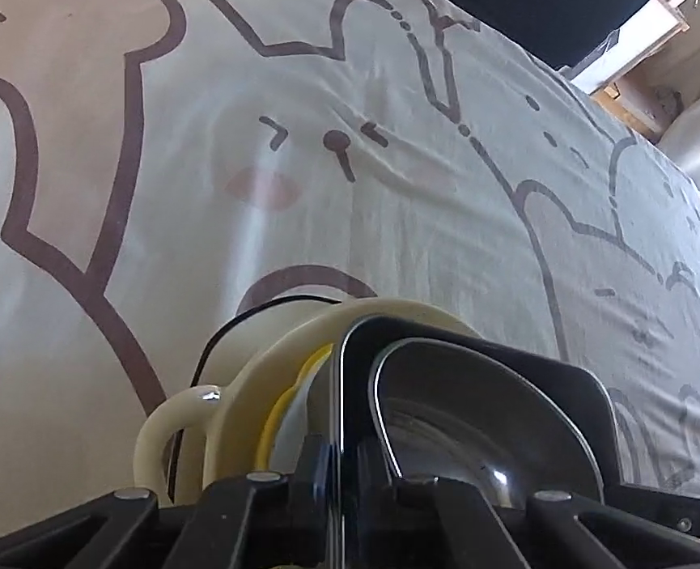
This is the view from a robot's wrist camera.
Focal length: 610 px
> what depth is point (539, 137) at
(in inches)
21.9 inches.
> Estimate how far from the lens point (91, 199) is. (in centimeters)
27.0 centimeters.
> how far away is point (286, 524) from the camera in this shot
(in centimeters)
9.2 centimeters.
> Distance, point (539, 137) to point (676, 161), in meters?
2.537 meters.
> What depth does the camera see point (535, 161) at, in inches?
20.9 inches.
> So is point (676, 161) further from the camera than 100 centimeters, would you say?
Yes.
